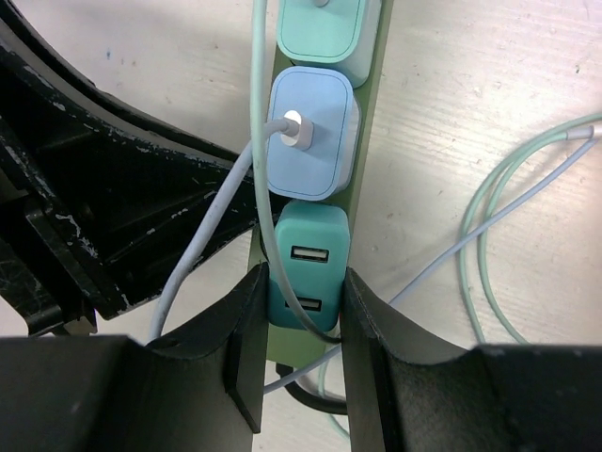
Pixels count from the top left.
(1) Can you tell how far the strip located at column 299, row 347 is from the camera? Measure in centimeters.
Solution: 17.6
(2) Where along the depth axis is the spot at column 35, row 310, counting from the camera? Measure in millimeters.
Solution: 110
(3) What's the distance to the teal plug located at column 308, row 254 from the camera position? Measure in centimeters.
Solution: 12.9
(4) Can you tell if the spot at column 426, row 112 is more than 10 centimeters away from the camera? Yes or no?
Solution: Yes
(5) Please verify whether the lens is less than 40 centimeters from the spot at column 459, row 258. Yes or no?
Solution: Yes
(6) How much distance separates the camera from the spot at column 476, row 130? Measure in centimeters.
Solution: 17.6
